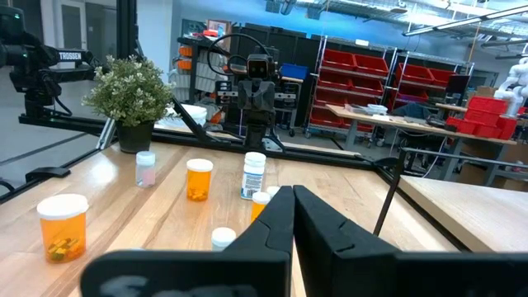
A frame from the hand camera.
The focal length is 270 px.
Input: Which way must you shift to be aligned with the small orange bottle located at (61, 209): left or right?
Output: Left
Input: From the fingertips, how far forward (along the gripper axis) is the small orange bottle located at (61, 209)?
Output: About 14.8cm
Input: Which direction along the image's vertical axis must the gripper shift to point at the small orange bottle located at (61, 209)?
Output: Down
